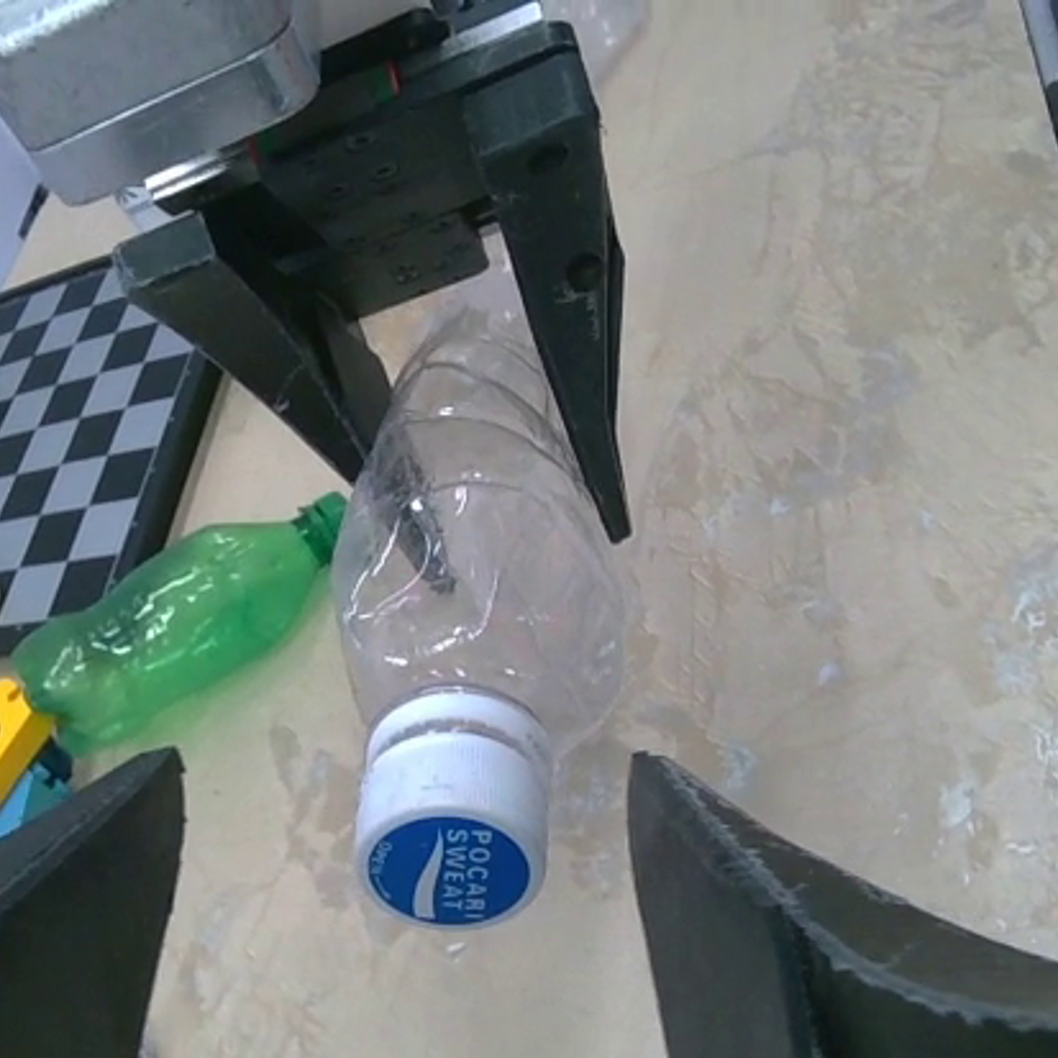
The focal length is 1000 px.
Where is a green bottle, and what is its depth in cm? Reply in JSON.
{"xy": [203, 608], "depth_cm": 43.0}
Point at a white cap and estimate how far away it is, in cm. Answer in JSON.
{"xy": [459, 767], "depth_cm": 15.0}
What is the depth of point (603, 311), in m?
0.214
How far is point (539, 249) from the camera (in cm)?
19.9
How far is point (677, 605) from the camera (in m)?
0.386
